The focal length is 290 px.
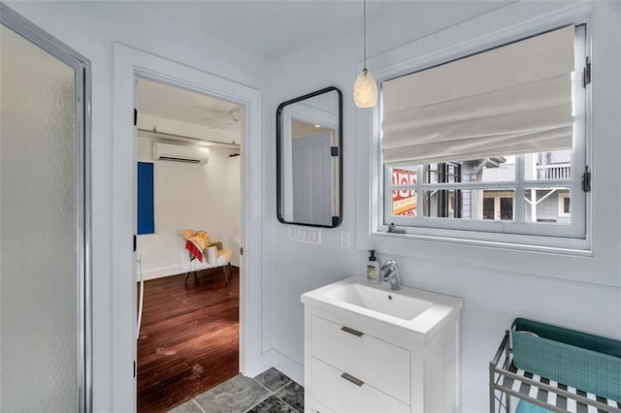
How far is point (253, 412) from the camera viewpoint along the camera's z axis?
1.77m

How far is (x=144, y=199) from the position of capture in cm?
440

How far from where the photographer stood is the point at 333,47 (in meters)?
1.85

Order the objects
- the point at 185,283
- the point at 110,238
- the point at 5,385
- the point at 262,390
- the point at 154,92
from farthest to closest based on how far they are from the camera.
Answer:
the point at 185,283 → the point at 154,92 → the point at 262,390 → the point at 110,238 → the point at 5,385

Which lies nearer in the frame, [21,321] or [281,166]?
[21,321]

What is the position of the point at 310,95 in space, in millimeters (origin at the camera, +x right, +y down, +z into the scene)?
(-3, -744, 1951)

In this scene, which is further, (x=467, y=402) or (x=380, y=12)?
(x=380, y=12)

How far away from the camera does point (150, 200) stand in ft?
14.6

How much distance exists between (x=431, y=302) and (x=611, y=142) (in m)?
0.90

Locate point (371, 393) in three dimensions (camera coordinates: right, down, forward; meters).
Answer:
(0.25, 0.78, 1.22)

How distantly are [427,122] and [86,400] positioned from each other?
6.94 ft

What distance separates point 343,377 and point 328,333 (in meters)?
0.19

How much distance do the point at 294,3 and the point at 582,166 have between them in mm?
1551

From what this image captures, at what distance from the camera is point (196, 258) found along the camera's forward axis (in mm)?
4340

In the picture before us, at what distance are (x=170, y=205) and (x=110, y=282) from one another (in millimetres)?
3506

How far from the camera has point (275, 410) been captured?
1782 millimetres

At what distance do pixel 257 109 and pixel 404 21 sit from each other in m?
1.12

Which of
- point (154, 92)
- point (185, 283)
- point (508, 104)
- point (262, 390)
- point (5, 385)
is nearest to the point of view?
point (5, 385)

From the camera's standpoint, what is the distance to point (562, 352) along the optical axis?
0.99 metres

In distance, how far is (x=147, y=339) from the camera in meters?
2.70

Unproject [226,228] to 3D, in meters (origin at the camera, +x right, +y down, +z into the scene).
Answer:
(-1.60, 0.42, 5.54)

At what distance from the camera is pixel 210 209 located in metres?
5.27

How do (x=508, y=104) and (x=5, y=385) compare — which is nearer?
(x=5, y=385)
